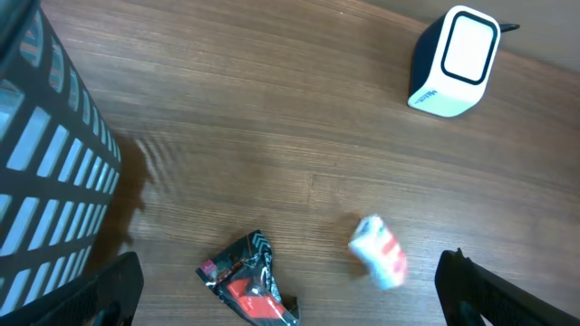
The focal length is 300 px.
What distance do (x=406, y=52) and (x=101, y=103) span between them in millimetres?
425

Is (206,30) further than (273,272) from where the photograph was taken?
Yes

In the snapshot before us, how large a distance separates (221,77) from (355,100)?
184mm

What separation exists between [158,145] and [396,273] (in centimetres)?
31.3

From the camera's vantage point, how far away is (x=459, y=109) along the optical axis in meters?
0.417

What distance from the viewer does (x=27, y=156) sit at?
0.385ft

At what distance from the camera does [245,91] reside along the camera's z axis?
372 millimetres

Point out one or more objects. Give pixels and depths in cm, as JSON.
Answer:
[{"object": "white packet", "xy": [379, 252], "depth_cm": 33.6}]

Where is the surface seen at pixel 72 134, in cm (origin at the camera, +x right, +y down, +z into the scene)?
(-11.4, -1.5, 15.2)

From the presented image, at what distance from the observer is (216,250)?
327 millimetres

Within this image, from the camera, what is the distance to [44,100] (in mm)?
116

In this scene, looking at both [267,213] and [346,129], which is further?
[346,129]

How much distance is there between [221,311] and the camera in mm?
317

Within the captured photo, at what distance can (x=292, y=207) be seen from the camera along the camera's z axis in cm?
35.9

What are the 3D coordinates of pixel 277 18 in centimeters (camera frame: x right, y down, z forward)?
(-1.8, -20.1, 40.4)

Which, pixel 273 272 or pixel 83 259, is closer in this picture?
pixel 83 259

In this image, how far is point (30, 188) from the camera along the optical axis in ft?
0.417

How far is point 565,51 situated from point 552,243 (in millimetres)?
330
